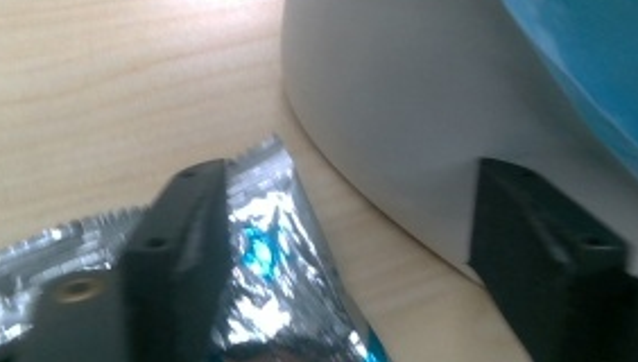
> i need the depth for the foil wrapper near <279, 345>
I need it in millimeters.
Approximately 117mm.
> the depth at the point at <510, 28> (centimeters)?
Approximately 8.0cm.
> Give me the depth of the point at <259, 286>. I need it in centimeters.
Approximately 11.3cm.
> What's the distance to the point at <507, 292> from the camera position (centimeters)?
Approximately 8.9cm.
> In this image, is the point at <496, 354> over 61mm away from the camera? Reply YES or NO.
YES.
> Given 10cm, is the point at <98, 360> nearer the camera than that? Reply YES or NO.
YES.
